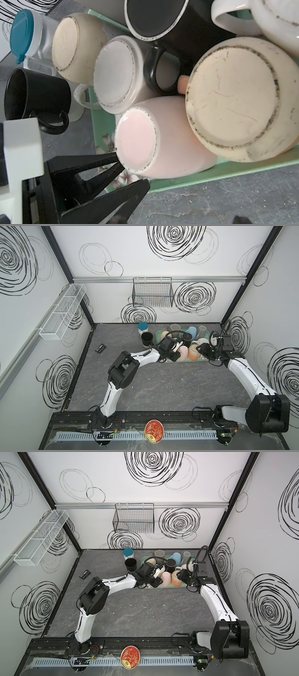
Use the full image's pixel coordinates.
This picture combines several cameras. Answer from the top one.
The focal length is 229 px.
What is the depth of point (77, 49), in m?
0.28
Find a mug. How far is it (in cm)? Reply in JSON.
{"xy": [160, 139], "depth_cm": 18.0}
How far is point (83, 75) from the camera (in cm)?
29.5
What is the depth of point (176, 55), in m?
0.23
